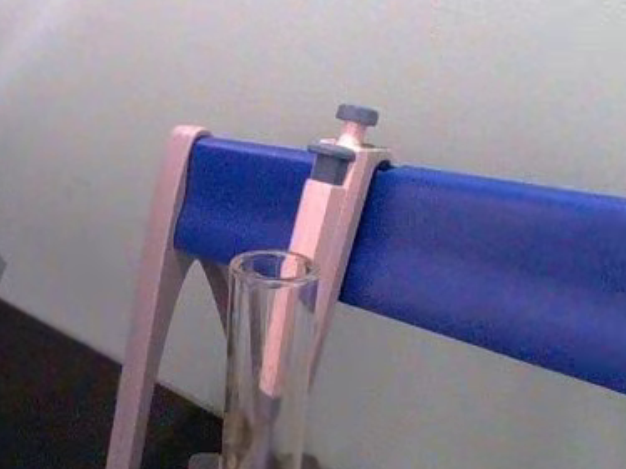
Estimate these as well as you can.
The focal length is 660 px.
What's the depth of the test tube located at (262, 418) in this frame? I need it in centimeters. Close to 12.4 cm.
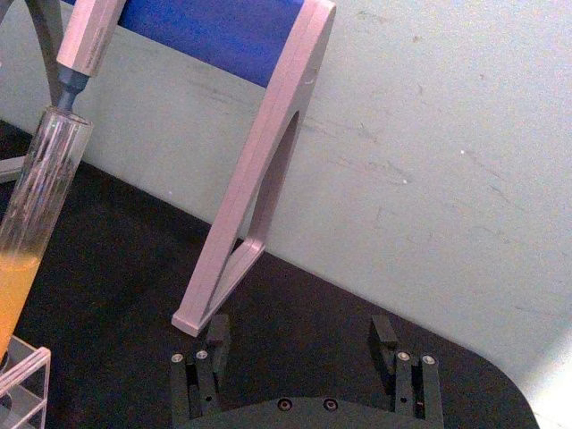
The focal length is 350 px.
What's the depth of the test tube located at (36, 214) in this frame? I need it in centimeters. Close to 14.5 cm.
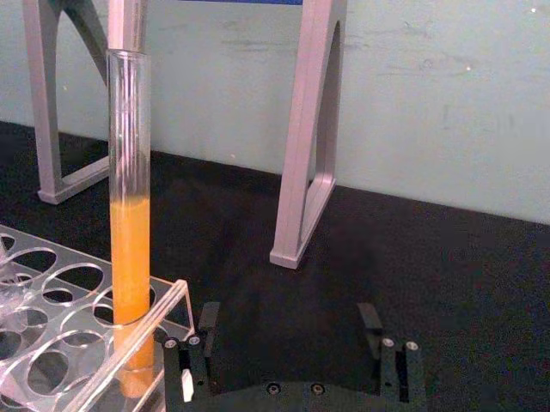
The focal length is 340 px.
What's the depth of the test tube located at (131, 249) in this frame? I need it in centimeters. Close to 16.1 cm.
